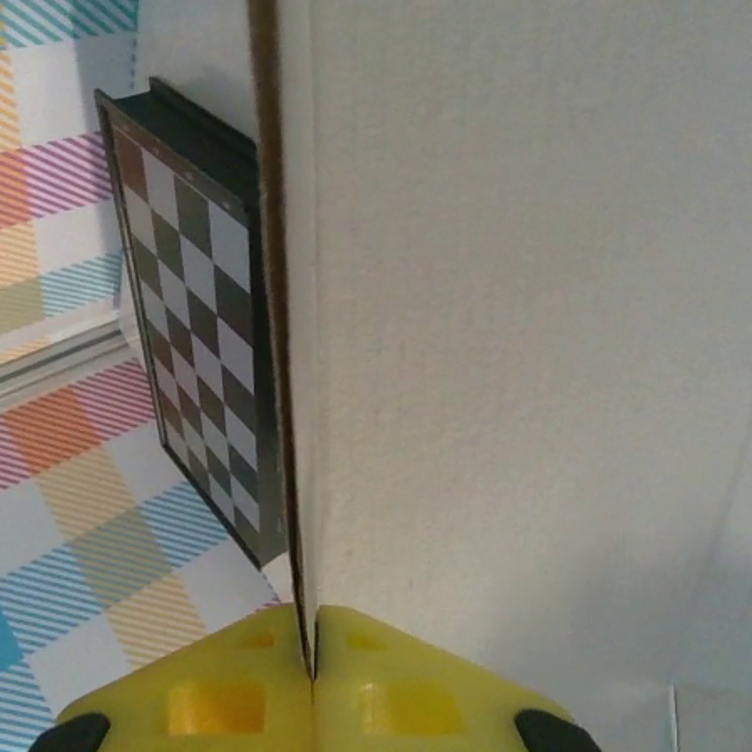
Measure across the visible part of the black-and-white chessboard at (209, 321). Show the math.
Real size ≈ 37.2 cm
Endpoints: (169, 89), (249, 554)
Size in pixels = √((249 - 169)² + (554 - 89)²) = 472 px
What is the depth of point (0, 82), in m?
0.443
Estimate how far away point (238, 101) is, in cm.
36.9
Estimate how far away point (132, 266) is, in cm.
51.6
